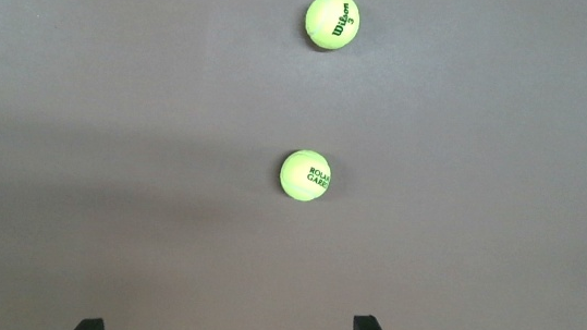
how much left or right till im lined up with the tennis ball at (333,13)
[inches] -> Maybe 4.2 inches right.
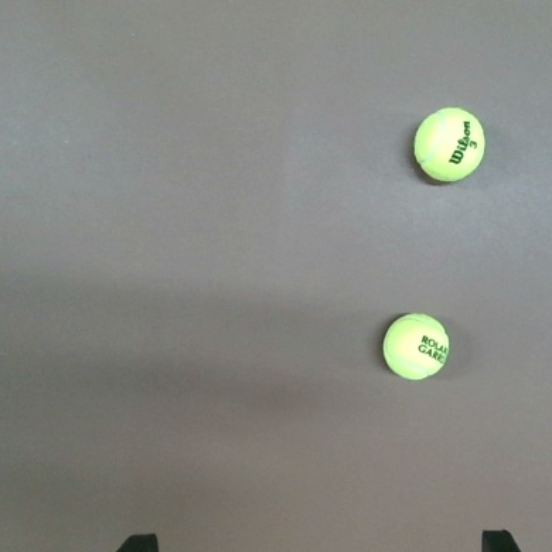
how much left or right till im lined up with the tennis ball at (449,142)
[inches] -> Maybe 4.0 inches right.
